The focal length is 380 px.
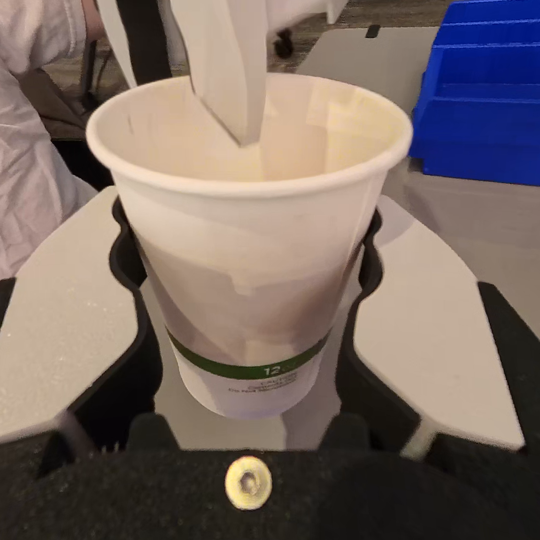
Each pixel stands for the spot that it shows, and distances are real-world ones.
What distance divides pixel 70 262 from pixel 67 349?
0.087ft

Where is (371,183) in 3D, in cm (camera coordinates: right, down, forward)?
(2.2, -2.0, 8.4)

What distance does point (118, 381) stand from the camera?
0.068 metres

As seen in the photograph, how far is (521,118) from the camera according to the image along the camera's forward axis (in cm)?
31.5

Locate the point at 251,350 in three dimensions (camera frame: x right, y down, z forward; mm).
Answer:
(-6, 23, 118)

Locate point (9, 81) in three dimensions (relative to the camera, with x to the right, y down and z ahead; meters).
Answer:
(-0.259, -0.188, 0.339)

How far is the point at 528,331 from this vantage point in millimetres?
81

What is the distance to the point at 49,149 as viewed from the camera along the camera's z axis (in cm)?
39.1

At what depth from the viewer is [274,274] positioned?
0.306 feet

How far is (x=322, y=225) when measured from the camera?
0.278 feet

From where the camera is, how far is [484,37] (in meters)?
0.442

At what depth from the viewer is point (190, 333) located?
119 millimetres

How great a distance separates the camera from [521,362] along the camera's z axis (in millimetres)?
75

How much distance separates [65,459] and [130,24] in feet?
0.440
